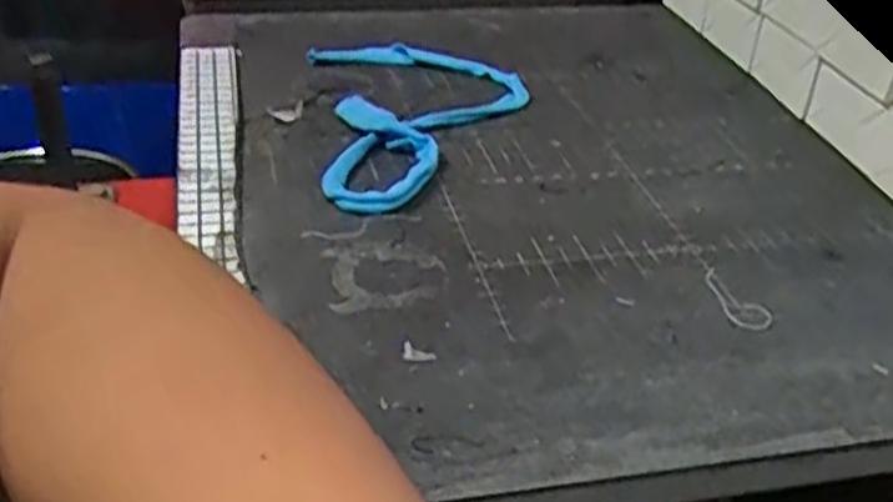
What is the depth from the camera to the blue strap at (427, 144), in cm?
50.8
